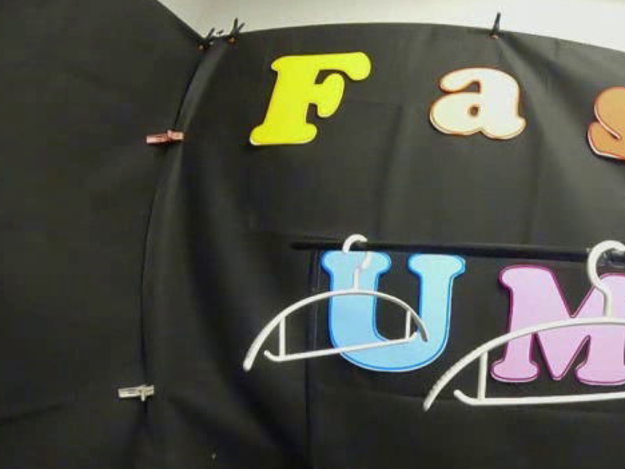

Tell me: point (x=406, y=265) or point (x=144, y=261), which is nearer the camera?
point (x=406, y=265)
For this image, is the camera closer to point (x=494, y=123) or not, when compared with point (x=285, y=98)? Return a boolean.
true
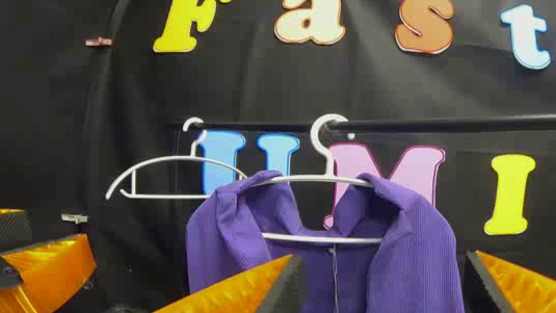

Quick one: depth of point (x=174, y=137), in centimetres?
around 108.7 centimetres
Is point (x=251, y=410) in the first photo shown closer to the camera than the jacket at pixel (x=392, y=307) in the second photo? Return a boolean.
false
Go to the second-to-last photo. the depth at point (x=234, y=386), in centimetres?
around 106.9 centimetres
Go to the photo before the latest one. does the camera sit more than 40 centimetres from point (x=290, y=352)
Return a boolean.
true
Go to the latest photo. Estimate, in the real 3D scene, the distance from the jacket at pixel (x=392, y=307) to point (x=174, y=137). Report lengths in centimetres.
around 89.7 centimetres
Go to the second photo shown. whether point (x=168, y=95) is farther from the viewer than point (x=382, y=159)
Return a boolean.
true
